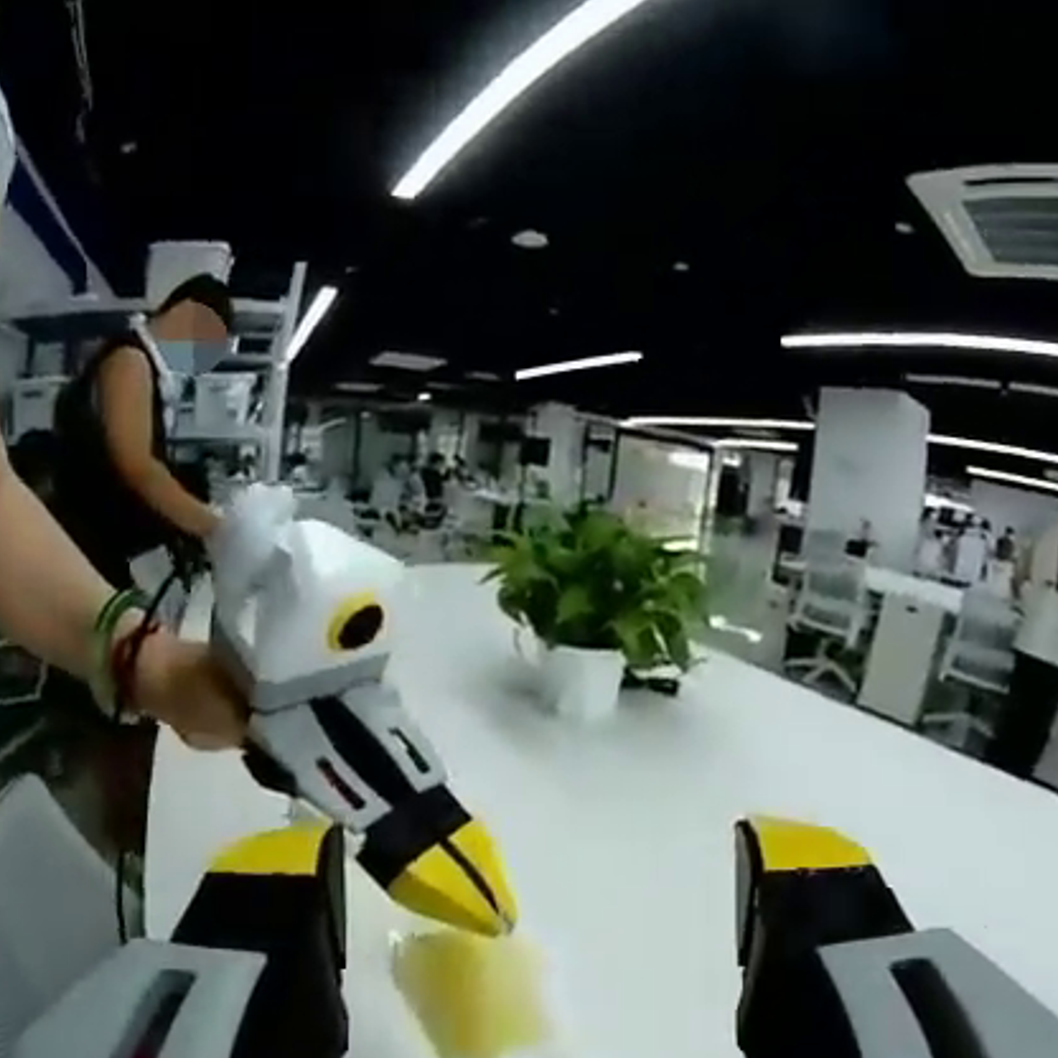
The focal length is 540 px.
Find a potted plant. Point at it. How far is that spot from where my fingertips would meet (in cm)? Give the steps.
Where the fingertips would meet: pixel (584, 813), depth: about 12.8 cm
Potted plant: pixel (601, 591), depth: about 78.8 cm
Forward = object depth - fingertip depth = 78.8 - 12.8 = 66.0 cm
Right of the fingertips: about 8.0 cm
Down from the fingertips: about -6.0 cm
Total distance = sqrt(forward^2 + right^2 + down^2) = sqrt(66.0^2 + 8.0^2 + (-6.0)^2) = 66.8 cm
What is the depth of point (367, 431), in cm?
588.6
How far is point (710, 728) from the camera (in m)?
0.865
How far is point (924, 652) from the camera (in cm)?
249.1
